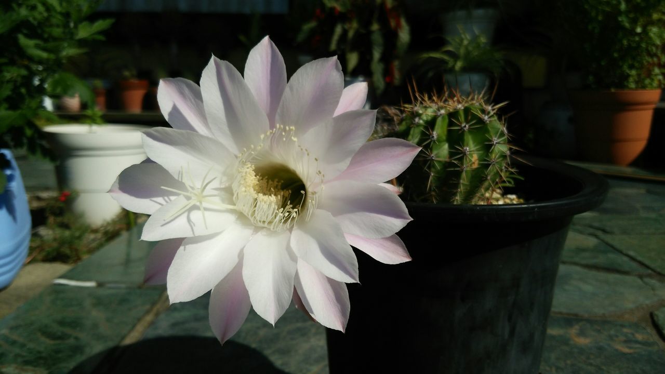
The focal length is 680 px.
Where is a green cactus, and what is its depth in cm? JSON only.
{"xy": [455, 149], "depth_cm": 39.7}
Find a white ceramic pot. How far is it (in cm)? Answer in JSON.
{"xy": [94, 163], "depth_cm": 89.2}
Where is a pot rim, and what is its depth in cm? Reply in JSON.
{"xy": [527, 209], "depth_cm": 34.9}
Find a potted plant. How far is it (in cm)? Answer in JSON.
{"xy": [465, 251], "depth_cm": 36.6}
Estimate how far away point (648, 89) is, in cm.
125.1
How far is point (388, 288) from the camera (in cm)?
38.1
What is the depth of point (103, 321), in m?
0.596
